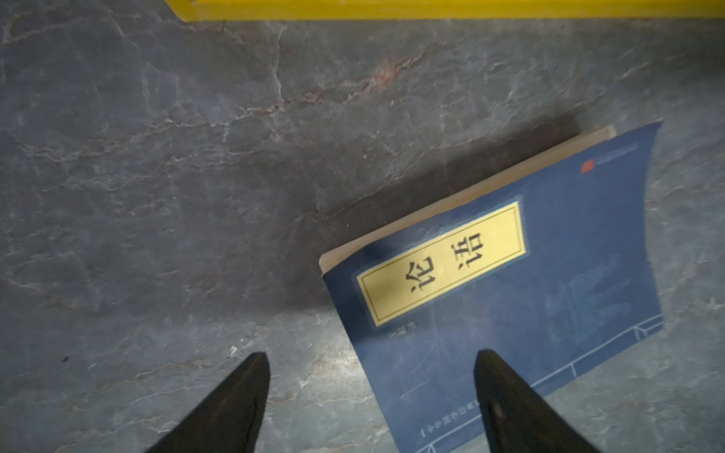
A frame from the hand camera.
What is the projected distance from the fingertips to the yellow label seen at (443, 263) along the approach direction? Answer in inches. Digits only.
1.9

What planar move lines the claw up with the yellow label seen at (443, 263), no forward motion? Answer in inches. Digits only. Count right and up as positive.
(1.6, 0.4)

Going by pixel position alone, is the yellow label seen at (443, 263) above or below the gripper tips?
above

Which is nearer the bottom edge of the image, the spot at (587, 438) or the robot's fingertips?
the spot at (587, 438)

